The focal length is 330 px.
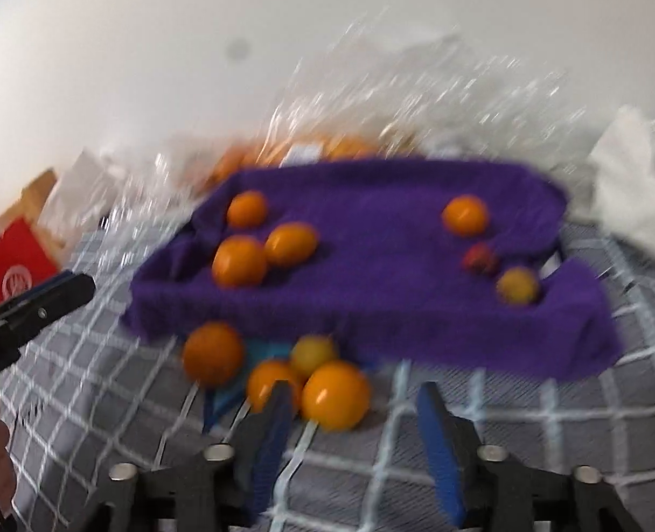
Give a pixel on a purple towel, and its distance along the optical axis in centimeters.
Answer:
[381, 219], 29.5 centimeters

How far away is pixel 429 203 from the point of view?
0.302 metres

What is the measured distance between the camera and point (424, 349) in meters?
0.174

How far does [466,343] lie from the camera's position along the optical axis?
0.163 metres

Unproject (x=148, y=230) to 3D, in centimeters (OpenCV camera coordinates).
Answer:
(-23.5, -5.2, 39.2)

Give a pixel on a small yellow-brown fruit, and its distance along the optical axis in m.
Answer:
[517,287], 0.176 m

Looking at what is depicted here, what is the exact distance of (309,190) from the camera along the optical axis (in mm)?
358

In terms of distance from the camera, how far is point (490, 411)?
145 millimetres

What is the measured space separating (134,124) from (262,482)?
731mm

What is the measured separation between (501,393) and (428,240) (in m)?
0.140

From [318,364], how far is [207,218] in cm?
22.2

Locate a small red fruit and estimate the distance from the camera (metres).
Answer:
[479,258], 0.208 metres

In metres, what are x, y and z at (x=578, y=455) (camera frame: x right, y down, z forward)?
(0.123, 0.090, 0.108)

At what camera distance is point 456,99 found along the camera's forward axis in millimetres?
352

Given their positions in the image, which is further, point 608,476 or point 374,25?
point 374,25

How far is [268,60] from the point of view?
44.2 centimetres

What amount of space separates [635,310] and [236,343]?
0.887ft

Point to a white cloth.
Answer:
(650, 193)

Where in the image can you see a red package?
(12, 271)

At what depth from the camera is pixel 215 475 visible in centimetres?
6.5

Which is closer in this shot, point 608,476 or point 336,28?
point 608,476
